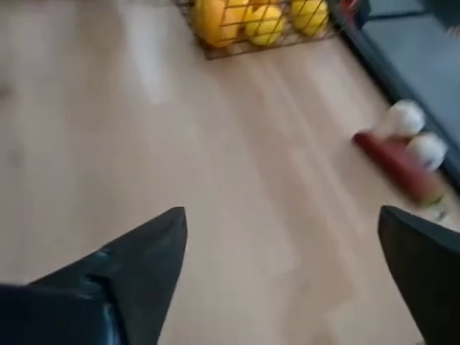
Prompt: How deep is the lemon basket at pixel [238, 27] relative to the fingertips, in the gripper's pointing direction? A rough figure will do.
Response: approx. 15 inches

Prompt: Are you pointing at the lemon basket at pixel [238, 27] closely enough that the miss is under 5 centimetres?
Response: no

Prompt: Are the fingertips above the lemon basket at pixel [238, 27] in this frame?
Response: no

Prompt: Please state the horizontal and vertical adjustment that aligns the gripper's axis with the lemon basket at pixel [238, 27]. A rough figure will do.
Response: 1 inch to the left and 4 inches up

